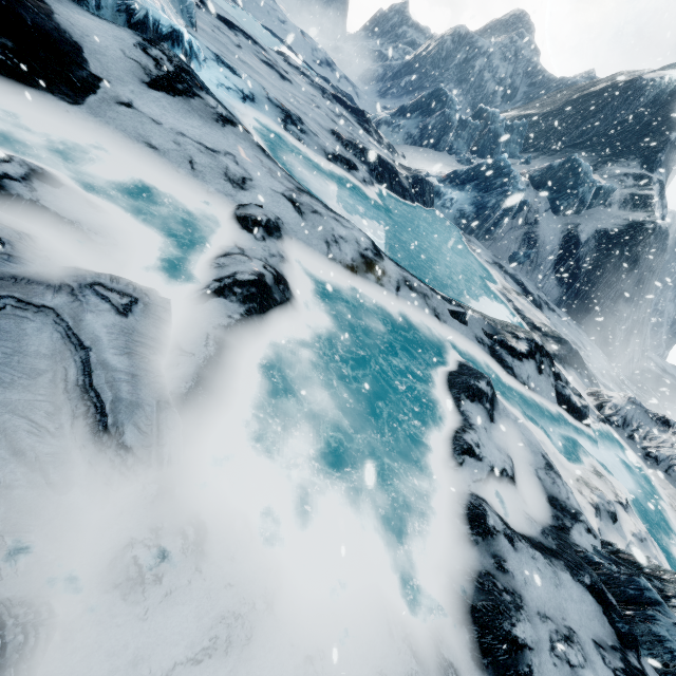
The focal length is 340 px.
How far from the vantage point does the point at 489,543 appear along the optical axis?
4.13 meters

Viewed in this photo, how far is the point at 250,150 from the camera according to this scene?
768 cm

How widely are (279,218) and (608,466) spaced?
12246 millimetres

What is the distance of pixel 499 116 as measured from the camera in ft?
134

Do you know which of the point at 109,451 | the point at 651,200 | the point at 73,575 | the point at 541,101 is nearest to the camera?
the point at 73,575

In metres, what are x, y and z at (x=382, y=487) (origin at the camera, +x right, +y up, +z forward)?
(0.56, -1.87, 4.24)

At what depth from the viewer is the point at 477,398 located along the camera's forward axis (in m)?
6.52

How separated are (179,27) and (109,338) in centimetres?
1057

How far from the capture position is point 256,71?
15875 mm

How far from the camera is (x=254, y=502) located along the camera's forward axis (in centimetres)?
308

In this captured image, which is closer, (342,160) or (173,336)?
(173,336)

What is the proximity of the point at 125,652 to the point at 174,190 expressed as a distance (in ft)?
18.5

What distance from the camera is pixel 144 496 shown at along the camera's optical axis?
8.15 feet

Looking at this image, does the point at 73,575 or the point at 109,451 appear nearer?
the point at 73,575

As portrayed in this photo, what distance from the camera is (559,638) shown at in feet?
11.4

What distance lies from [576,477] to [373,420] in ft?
18.2

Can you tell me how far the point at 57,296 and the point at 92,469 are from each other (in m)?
1.52

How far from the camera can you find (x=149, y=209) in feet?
16.2

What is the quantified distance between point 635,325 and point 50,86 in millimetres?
41861

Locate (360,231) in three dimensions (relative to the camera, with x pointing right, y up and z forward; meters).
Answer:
(0.57, 2.68, 8.53)

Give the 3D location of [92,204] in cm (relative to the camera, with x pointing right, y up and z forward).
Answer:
(-295, 161, 407)

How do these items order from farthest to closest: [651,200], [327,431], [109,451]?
[651,200] > [327,431] > [109,451]

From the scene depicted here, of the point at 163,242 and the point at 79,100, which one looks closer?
the point at 163,242
